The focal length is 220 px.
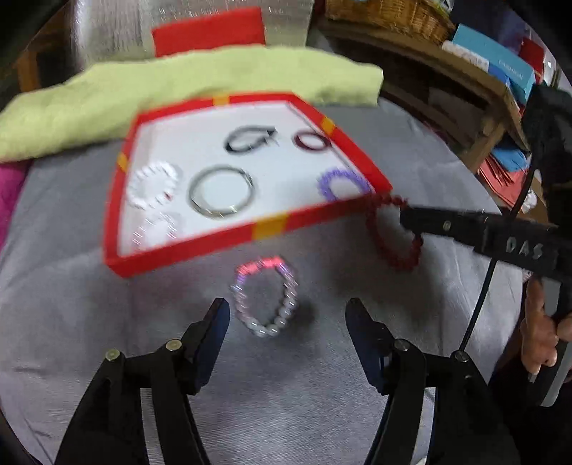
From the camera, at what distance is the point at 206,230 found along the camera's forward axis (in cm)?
17.8

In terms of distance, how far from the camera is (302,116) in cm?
31.1

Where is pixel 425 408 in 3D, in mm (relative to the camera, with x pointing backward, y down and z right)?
(-115, 136, 116)

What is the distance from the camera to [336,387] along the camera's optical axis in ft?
0.41

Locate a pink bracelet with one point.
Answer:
(266, 297)

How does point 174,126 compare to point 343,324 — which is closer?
point 343,324

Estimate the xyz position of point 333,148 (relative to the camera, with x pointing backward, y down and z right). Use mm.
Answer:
(-265, -128, 63)

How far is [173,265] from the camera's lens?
0.527 ft

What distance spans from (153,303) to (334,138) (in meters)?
0.28

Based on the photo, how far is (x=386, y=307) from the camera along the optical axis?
15.9cm

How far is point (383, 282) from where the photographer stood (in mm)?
171

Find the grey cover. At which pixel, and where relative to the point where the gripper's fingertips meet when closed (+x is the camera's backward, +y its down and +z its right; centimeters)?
[321,357], offset (-0.4, 4.2, 2.5)

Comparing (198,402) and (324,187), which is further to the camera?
(324,187)

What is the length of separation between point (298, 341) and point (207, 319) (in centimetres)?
7.4

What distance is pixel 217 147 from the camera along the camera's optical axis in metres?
0.24

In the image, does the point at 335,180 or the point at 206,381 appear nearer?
the point at 206,381

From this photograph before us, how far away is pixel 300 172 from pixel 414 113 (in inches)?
31.46

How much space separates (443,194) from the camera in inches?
10.55

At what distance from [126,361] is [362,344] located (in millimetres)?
101
